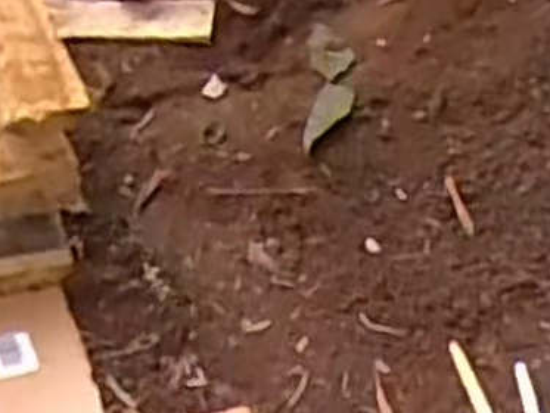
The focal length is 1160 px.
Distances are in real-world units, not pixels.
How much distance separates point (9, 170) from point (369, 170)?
31.6cm

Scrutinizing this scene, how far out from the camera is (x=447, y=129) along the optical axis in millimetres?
1009

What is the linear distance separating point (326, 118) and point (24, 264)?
0.31 meters

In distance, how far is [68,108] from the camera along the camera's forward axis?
80.0cm

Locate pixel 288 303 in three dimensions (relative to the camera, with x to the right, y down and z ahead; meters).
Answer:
(0.010, 0.074, 0.887)

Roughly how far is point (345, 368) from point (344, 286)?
83 millimetres

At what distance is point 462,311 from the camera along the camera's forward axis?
2.813 ft

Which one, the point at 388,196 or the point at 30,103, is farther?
the point at 388,196

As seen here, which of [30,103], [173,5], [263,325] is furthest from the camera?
[173,5]

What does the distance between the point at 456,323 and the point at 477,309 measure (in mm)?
19

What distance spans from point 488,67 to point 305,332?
0.33 metres

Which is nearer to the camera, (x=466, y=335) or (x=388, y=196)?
(x=466, y=335)

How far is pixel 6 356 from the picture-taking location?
2.740ft

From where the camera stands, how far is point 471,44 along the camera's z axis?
1.08m

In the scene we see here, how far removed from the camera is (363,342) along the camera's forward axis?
84.7 centimetres

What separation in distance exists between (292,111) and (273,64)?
3.82 inches

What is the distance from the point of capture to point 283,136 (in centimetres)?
103.5

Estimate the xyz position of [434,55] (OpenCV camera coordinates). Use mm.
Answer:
(147, -140, 1085)

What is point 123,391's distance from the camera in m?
0.82

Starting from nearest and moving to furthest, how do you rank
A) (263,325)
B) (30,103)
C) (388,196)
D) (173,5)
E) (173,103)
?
(30,103) < (263,325) < (388,196) < (173,103) < (173,5)

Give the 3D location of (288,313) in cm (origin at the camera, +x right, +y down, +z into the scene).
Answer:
(1.0, 8.1, 87.7)

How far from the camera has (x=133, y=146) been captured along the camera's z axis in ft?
3.42

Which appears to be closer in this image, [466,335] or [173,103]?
[466,335]
